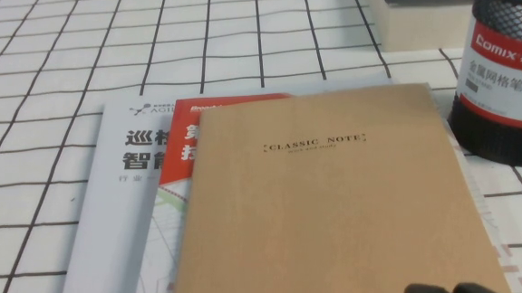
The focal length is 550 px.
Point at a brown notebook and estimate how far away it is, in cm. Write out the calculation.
Pixel: (327, 247)
Edge pixels: (180, 250), (494, 249)
Size in the image = sqrt((494 - 180)^2 + (250 - 249)^2) = 314 px
Real size: about 15.0 cm
Distance from the camera = focal length * real size / size in the image = 550 * 15.0 / 314 = 26.3 cm
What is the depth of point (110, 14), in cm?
56.7
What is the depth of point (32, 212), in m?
0.35
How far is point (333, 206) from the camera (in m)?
0.29
